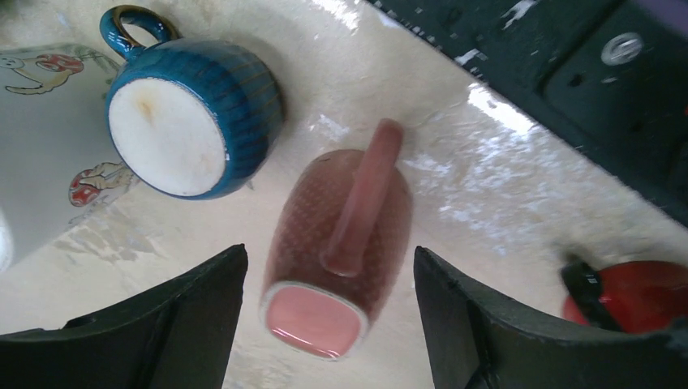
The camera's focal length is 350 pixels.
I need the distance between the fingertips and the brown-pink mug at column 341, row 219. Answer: 1.6 centimeters
